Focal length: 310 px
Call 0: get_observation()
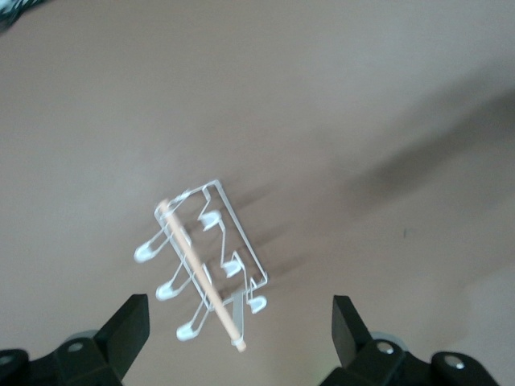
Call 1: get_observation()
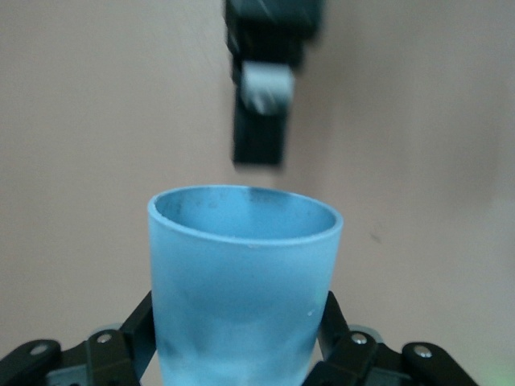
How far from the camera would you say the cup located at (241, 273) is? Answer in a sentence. The camera is separated from the cup located at (241, 273) by 9.5 centimetres.
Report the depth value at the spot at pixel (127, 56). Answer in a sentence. Seen from the camera, the spot at pixel (127, 56) lies at a depth of 42.4 centimetres.
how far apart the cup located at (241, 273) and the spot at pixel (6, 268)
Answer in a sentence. From the cup located at (241, 273) to the spot at pixel (6, 268) it is 54.2 centimetres.
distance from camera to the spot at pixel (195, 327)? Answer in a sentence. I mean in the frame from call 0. The spot at pixel (195, 327) appears at a camera distance of 64.0 centimetres.
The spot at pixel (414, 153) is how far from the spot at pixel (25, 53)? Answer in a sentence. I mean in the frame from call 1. From the spot at pixel (25, 53) to the spot at pixel (414, 153) it is 56.1 centimetres.
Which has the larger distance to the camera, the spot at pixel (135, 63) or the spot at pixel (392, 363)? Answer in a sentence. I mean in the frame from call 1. Depth comparison of the spot at pixel (135, 63) and the spot at pixel (392, 363): the farther is the spot at pixel (135, 63).
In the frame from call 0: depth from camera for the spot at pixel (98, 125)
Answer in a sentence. The depth of the spot at pixel (98, 125) is 57.0 centimetres.
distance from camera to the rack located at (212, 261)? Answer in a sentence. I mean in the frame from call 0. Judging by eye, the rack located at (212, 261) is 61.9 centimetres from the camera.
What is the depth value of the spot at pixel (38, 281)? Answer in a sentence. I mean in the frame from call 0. The spot at pixel (38, 281) appears at a camera distance of 60.2 centimetres.
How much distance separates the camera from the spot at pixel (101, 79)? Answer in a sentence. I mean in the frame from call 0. The camera sees the spot at pixel (101, 79) at a depth of 55.8 centimetres.
